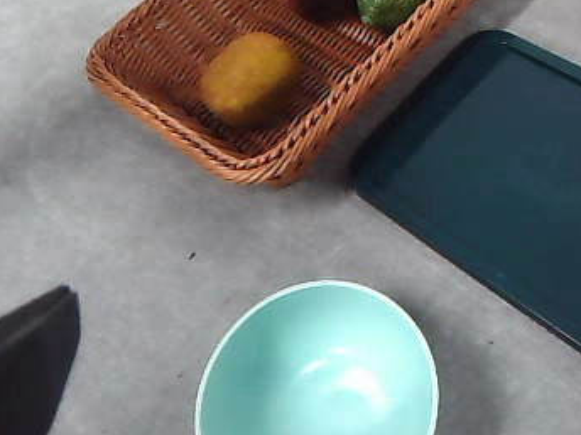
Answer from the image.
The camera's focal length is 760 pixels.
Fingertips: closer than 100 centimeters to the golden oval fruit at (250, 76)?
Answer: yes
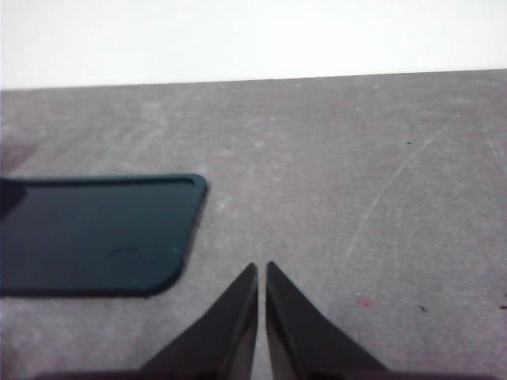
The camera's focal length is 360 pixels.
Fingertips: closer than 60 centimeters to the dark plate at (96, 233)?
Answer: yes
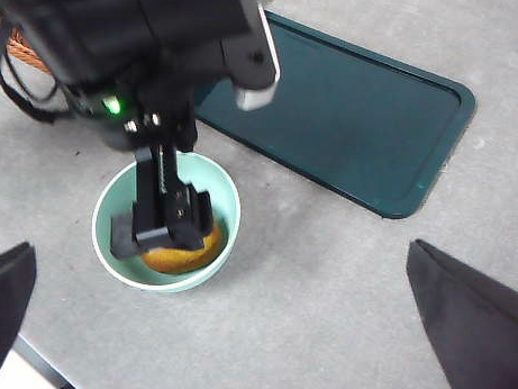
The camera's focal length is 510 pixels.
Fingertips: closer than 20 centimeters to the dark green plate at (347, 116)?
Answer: no
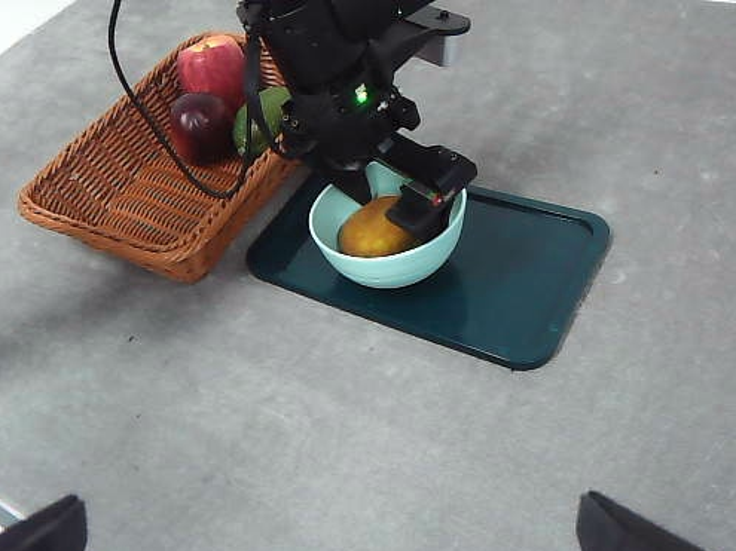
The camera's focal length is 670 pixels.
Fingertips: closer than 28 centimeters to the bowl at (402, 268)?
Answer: no
